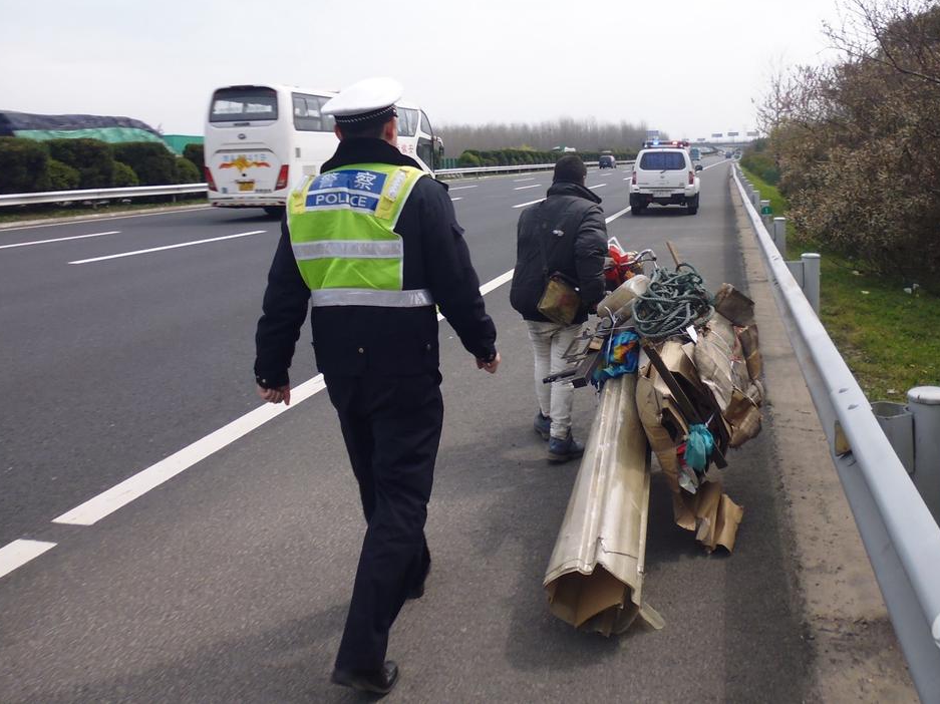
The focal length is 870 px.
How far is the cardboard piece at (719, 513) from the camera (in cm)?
374.6
